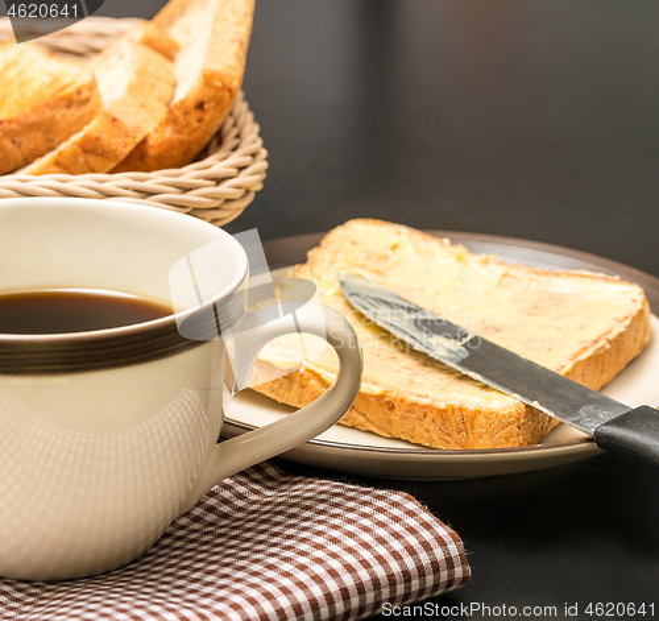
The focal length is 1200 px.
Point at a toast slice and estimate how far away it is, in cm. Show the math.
Pixel: (477, 303)
Edge pixels: (264, 351), (647, 335)
Span in the image = sqrt((647 - 264)^2 + (351 - 335)^2) = 383 px
Actual span: about 12.0 cm
Distance = focal length * actual span / span in the image = 1200 * 12.0 / 383 = 37.6 cm
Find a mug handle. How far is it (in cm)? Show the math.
Pixel: (303, 417)
Edge pixels: (182, 512), (345, 319)
Span in the image = sqrt((345 - 182)^2 + (512 - 319)^2) = 253 px
Actual span: about 5.8 cm
Distance = focal length * actual span / span in the image = 1200 * 5.8 / 253 = 27.5 cm
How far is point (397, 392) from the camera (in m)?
0.331
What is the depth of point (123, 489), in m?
0.256
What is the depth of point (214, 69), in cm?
40.2
